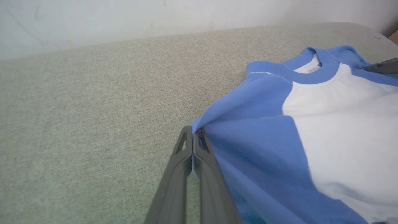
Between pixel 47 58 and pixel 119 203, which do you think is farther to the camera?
pixel 47 58

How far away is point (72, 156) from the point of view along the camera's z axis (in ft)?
0.407

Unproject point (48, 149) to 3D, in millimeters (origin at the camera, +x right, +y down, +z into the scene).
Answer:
(-126, 34, 126)

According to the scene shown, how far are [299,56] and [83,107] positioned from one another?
12.24 inches

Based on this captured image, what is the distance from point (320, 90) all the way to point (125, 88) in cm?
24.3

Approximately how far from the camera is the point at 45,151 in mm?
125

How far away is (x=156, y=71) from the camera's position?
191mm

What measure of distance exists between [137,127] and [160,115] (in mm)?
23

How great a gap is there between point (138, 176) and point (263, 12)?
0.447 meters

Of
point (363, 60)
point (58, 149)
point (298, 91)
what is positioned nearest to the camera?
point (58, 149)

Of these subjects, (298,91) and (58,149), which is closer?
(58,149)

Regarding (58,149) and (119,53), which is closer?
(58,149)

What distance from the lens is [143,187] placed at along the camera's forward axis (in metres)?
0.115

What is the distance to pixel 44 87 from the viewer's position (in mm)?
166

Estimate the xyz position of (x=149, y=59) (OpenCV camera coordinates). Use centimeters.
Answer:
(-6.4, -6.6, 20.6)

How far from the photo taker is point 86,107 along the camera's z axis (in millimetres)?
153

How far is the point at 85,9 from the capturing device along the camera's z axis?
0.278 metres

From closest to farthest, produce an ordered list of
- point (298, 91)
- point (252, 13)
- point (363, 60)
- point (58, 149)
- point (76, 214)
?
point (76, 214)
point (58, 149)
point (298, 91)
point (363, 60)
point (252, 13)

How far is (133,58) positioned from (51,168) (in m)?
0.147

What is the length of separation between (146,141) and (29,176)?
92 mm

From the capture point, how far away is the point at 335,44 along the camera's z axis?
0.982 ft

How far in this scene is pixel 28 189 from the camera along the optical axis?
108 millimetres

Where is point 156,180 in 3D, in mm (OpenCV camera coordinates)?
(-32, 55, 119)
